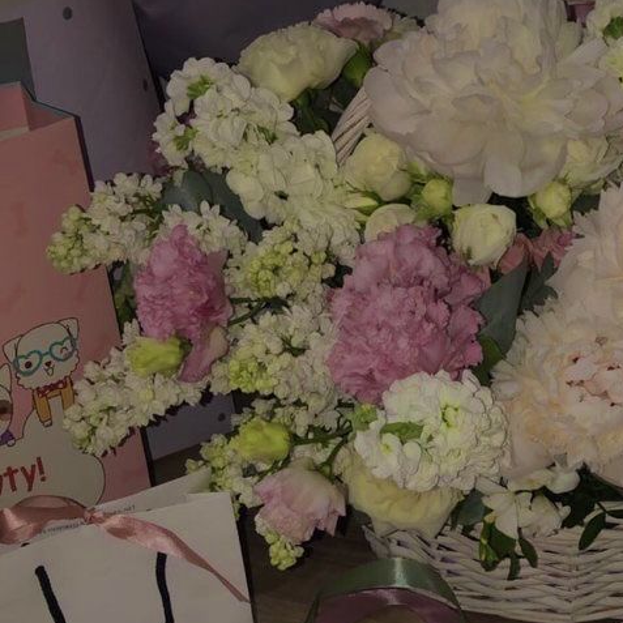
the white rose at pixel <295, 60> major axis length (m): 0.07
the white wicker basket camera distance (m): 1.24
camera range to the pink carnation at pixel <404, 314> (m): 1.09
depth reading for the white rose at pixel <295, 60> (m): 1.20
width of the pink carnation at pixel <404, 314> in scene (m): 0.08
